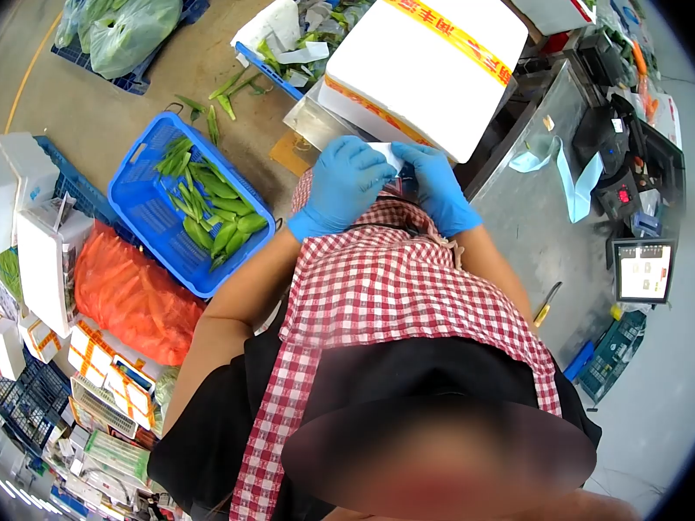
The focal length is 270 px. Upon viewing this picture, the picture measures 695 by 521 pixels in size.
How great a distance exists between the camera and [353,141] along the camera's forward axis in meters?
0.292

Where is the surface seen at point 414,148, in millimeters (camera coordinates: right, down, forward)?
(90, -147, 323)

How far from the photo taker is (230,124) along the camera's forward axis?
1078 mm

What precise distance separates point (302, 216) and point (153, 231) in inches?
40.76

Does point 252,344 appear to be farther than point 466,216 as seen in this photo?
No

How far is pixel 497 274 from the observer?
0.309 meters

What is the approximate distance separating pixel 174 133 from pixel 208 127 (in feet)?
0.565

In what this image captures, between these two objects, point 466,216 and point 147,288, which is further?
point 147,288

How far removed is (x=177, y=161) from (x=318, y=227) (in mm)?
1175

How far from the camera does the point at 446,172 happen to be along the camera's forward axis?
308 mm

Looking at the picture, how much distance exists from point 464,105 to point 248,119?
1.055 meters

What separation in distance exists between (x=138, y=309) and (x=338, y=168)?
1109mm

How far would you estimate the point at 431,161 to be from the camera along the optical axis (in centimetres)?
31.0

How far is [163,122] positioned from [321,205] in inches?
37.38

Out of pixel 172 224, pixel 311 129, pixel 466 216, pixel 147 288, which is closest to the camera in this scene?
pixel 466 216

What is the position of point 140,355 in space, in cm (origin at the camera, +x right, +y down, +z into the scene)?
(-118.3, 56.0, 112.3)

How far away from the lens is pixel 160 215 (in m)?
1.056

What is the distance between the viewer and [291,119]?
701 millimetres

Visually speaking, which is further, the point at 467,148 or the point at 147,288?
the point at 147,288

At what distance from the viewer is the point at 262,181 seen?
1215mm

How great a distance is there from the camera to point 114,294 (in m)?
0.844

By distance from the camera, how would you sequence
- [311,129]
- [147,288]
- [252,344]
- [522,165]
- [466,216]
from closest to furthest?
[252,344], [466,216], [522,165], [311,129], [147,288]

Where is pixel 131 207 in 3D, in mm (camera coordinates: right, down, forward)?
(-963, -236, 891)
